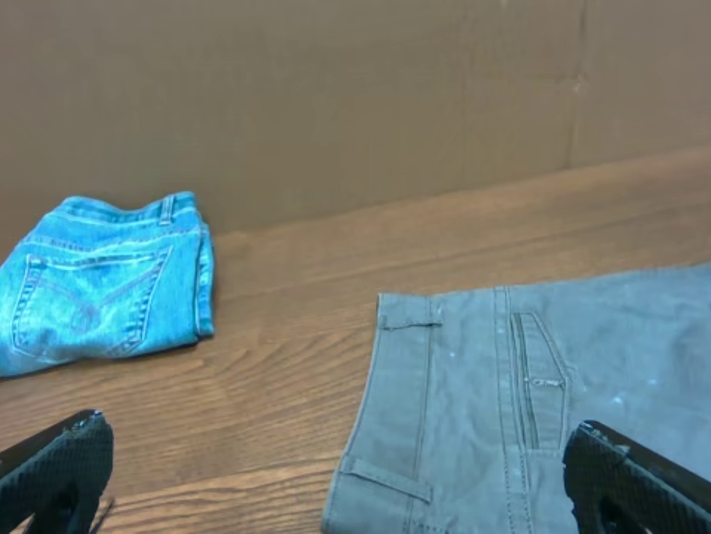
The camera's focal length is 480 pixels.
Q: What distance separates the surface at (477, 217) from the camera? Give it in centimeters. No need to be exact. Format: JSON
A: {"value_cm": 56}
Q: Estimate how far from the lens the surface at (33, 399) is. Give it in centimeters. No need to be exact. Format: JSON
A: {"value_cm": 38}
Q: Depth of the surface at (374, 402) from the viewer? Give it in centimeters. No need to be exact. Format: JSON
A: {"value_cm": 33}
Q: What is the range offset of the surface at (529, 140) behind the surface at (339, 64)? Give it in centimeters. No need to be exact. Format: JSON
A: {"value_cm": 9}
